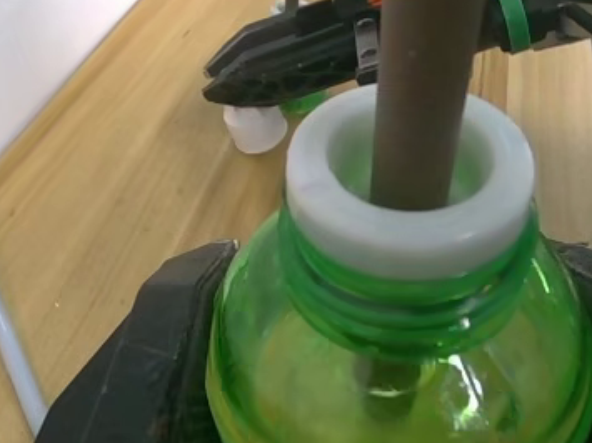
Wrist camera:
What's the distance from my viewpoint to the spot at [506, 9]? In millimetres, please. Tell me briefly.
Looks like 244mm.
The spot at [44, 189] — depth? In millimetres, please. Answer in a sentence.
I'd say 304mm.
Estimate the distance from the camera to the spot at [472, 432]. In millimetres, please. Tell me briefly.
About 65mm from the camera.
